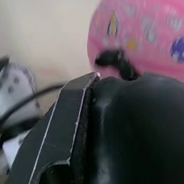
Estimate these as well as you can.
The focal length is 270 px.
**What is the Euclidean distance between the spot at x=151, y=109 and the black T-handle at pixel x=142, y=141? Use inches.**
around 0.4in

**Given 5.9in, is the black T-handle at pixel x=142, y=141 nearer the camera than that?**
yes

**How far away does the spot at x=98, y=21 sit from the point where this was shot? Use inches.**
around 11.6in

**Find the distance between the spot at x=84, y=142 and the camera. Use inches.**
around 2.8in

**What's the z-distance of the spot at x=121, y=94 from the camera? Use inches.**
around 3.0in

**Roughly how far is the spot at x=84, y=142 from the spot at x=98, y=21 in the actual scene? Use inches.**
around 9.6in

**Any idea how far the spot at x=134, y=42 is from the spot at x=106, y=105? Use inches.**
around 7.9in

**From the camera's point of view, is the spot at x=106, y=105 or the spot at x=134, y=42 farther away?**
the spot at x=134, y=42

